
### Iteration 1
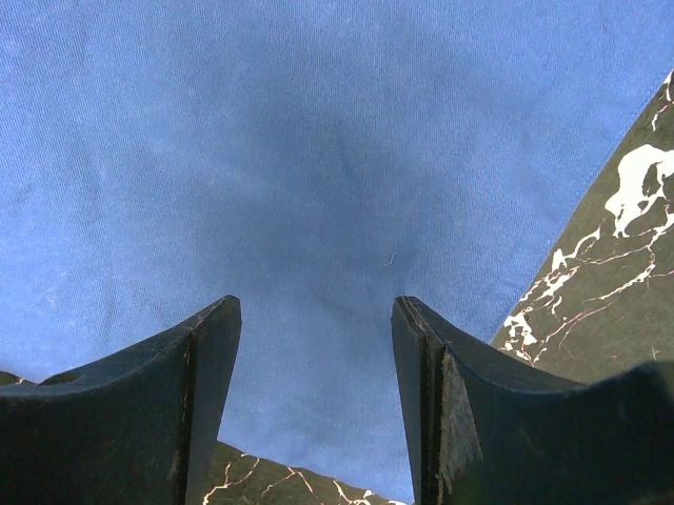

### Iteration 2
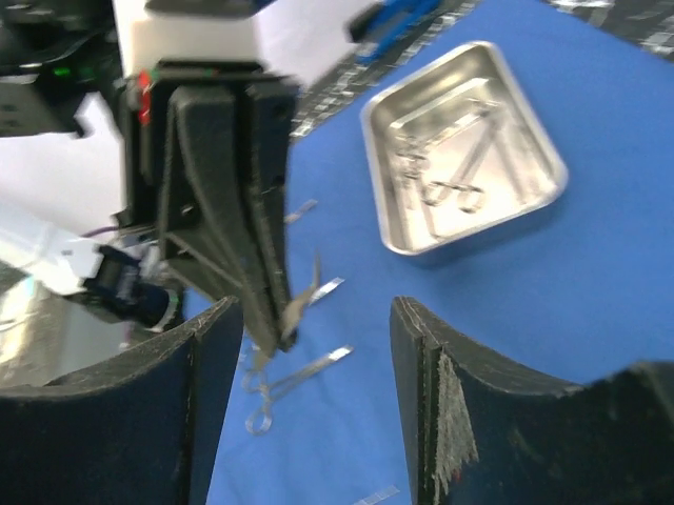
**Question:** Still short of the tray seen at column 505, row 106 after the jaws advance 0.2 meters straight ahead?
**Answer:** Yes

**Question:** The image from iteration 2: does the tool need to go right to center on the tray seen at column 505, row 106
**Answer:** Yes

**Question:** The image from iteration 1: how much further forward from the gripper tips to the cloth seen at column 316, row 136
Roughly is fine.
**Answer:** 0.06 meters

